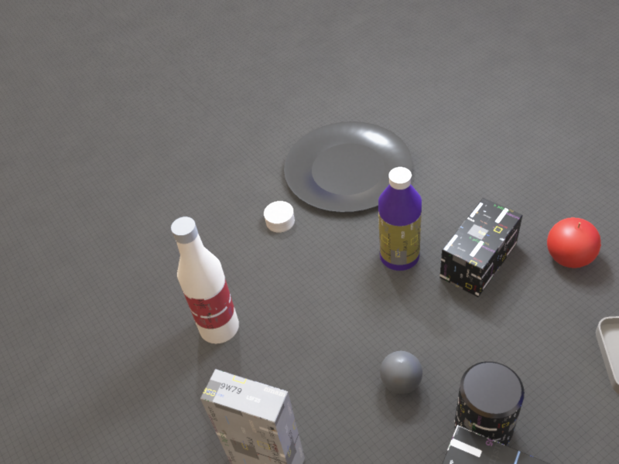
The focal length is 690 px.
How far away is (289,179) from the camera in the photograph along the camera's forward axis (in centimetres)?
120.6

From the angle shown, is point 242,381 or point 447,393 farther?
point 447,393

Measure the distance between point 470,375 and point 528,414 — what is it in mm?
138

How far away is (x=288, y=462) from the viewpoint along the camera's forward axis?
82.6cm

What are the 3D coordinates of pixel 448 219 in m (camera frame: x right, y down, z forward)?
(0.226, -0.021, 1.132)

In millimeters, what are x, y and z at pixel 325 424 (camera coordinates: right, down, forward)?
(21, 256, 923)

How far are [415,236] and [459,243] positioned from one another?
6.4 cm

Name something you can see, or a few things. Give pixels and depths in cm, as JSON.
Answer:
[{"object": "box", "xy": [252, 421], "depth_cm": 75.4}, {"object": "can", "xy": [490, 400], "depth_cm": 80.5}, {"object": "bottle", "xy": [203, 284], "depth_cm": 91.4}]

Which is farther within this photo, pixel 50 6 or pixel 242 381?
pixel 50 6

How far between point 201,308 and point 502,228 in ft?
1.476

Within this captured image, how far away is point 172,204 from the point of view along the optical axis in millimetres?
1213

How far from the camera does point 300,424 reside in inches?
36.45

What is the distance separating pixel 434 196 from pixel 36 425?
704 mm

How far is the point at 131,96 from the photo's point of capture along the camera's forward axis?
4.670ft

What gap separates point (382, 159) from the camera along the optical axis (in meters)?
1.229

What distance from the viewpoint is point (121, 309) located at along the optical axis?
3.532 ft

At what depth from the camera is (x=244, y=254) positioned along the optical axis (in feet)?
3.692

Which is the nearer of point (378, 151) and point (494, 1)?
point (378, 151)
